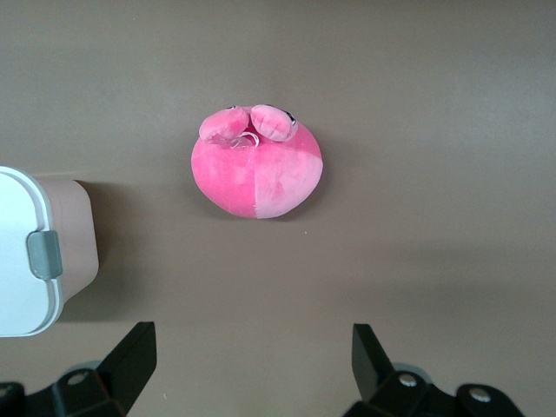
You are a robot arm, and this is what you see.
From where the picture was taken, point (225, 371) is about 624 mm away.
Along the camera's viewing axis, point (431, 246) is 566 mm out.
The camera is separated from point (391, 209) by 561 mm.
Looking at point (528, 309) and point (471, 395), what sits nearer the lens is point (471, 395).
